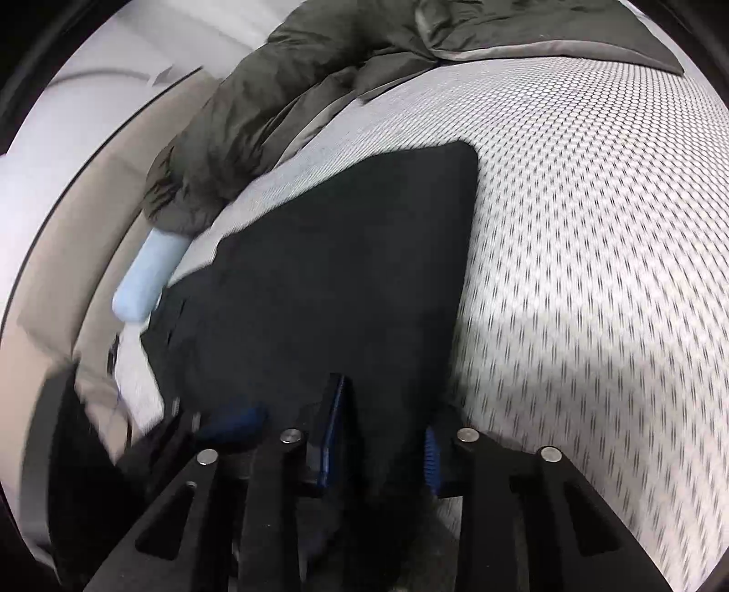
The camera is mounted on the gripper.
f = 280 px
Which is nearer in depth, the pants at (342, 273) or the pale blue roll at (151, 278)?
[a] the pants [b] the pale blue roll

[a] the pants

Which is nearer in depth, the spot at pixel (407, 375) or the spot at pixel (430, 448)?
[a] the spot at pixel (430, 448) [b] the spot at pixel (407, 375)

[a] the spot at pixel (430, 448)

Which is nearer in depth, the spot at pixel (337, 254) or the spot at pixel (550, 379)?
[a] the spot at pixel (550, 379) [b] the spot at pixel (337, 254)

[a] the spot at pixel (550, 379)

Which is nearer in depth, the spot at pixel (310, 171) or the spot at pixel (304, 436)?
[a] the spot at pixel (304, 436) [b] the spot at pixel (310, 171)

[a] the spot at pixel (304, 436)

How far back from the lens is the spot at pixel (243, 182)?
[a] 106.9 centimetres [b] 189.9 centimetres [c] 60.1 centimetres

[c] 60.1 centimetres

